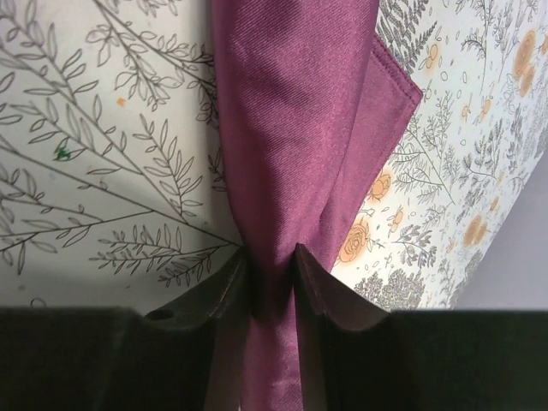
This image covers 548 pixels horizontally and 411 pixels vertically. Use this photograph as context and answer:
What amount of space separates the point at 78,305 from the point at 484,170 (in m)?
0.357

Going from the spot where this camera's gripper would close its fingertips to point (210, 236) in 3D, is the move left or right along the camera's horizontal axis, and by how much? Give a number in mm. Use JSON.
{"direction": "left", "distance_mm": 25}

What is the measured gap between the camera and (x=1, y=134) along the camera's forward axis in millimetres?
82

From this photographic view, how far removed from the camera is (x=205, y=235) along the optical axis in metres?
0.135

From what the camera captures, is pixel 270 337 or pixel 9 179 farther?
pixel 270 337

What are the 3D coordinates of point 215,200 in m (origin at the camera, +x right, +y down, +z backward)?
(-0.023, -0.003, -0.132)

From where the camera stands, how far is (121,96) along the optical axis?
0.097 m

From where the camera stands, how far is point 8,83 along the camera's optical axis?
8.0cm

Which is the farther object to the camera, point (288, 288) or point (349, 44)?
point (288, 288)

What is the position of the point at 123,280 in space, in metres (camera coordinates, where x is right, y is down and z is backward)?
(-0.053, 0.025, -0.119)

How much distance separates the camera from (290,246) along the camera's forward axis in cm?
13.3

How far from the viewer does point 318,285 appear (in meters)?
0.096

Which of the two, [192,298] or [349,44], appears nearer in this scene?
[192,298]

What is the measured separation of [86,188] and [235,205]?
2.01 inches

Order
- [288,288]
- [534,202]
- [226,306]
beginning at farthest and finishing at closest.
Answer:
1. [534,202]
2. [288,288]
3. [226,306]

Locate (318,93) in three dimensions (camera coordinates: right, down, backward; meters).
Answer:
(0.015, -0.040, -0.117)

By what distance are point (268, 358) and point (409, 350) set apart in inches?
5.09

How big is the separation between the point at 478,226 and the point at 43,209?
0.423 m

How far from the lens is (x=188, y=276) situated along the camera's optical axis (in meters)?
0.137

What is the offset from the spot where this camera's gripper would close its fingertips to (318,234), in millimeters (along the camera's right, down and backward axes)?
(23, -7, -14)

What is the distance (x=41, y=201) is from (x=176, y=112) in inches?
1.86

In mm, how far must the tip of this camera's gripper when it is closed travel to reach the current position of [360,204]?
72

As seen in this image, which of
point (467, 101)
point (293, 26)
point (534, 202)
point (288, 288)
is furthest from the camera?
point (534, 202)

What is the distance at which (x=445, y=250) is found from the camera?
342 mm

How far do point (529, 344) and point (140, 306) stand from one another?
124mm

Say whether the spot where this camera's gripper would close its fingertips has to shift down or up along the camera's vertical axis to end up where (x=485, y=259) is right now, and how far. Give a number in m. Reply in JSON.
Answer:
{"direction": "down", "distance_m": 0.054}

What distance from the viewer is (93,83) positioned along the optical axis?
9.1 cm
